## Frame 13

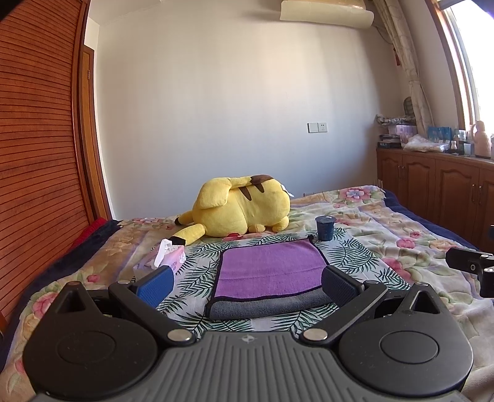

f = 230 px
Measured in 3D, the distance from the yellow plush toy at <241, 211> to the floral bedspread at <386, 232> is 0.537 m.
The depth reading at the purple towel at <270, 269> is 0.557 m.
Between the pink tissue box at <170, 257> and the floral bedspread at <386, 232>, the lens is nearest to the pink tissue box.
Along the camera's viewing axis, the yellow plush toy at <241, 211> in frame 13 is 0.848 m out.
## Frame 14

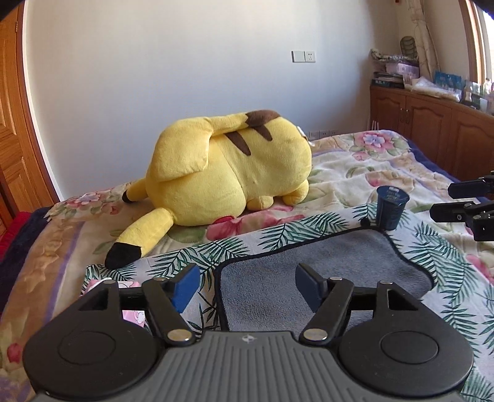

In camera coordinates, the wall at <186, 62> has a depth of 1.103 m.
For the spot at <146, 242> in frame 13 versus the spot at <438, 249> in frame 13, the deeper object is the spot at <146, 242> in frame 13.
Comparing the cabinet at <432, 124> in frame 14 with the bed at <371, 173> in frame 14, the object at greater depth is the cabinet.
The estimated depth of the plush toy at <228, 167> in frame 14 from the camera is 0.456 m.
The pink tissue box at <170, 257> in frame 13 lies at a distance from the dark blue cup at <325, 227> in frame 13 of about 0.453 m.
